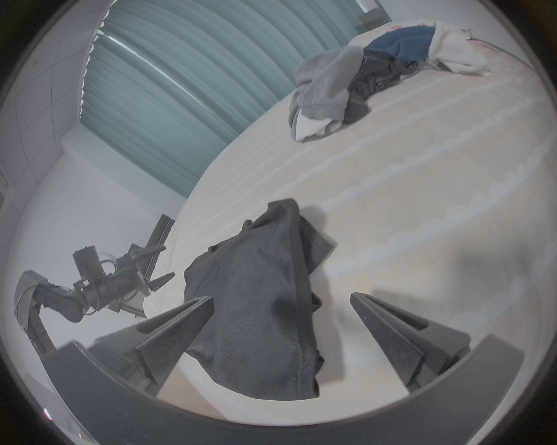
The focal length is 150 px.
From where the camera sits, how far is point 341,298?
0.379 feet

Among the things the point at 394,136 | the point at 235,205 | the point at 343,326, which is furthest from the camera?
the point at 235,205

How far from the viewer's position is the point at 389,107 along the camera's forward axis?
0.589 feet

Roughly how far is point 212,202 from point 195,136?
5.072 ft

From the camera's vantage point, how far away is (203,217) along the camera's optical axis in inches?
20.50

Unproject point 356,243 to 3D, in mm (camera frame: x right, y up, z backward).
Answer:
(74, -20, -131)

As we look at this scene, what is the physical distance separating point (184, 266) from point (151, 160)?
7.761ft

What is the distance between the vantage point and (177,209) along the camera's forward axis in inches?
90.42

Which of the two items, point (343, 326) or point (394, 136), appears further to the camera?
point (394, 136)

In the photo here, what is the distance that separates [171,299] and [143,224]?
2.412 meters

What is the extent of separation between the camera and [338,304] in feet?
0.374

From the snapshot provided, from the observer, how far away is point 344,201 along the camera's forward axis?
163mm

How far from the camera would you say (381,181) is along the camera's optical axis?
14.0cm

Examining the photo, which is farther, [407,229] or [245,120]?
[245,120]

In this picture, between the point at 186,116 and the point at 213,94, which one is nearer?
the point at 213,94

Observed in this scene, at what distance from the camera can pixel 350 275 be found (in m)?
0.121

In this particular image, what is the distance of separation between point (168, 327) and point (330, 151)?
273 millimetres

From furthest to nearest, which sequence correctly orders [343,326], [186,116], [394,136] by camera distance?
1. [186,116]
2. [394,136]
3. [343,326]

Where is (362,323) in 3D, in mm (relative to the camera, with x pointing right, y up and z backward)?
(65, -79, -94)

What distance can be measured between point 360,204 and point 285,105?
79.0cm

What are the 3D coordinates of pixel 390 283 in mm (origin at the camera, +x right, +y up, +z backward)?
(87, -48, -95)

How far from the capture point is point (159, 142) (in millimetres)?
1528

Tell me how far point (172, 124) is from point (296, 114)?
74.70 inches
